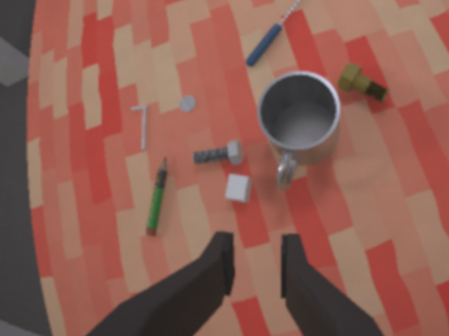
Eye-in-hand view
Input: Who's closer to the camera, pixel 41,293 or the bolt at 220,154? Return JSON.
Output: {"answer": "bolt at 220,154"}
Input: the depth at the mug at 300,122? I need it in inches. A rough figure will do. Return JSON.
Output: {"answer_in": 16}
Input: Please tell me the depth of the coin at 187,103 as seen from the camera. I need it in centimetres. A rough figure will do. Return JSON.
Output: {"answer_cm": 46}
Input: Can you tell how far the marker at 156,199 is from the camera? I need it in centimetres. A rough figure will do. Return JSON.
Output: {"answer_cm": 44}
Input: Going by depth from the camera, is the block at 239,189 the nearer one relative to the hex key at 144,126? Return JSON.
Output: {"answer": true}
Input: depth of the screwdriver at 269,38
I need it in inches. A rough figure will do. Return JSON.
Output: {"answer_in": 17}
